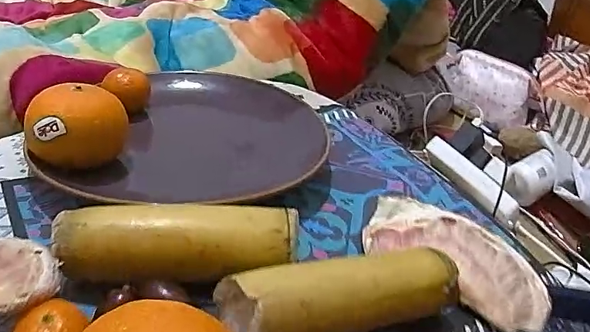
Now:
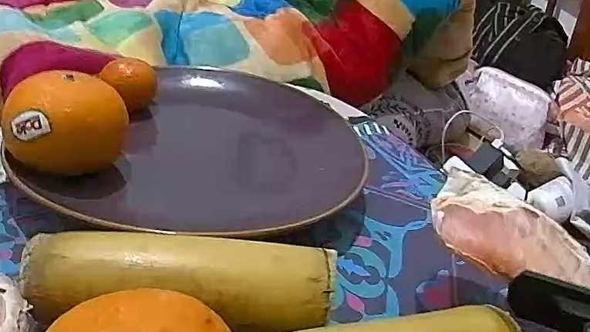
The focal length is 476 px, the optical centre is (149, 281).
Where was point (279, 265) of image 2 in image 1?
[251, 222]
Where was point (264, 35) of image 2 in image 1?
[248, 36]
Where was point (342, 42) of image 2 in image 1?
[322, 38]
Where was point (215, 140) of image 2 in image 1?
[202, 134]
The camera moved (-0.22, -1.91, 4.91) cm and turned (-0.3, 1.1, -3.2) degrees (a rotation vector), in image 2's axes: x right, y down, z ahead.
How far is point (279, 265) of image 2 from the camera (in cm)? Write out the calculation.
In image 1: (251, 222)
Lens distortion: small
Without the rotation = (251, 222) rotated by (0.3, -1.1, 3.2) degrees = (245, 225)
Shift in y = 225 − 265 = -40 px
Pixels from centre = 225 − 281 = -56 px
Depth = (focal length × move down − pixels from centre × move ahead) / shift = (476 × (-1.91) − (-56) × 4.91) / (-40) = (-909.16 − (-274.96)) / (-40) = -634.2 / (-40) = 15.9 cm
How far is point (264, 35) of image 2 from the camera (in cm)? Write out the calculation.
In image 1: (248, 36)
Lens distortion: too large to triangulate
Depth by eye ≈ 54.3 cm
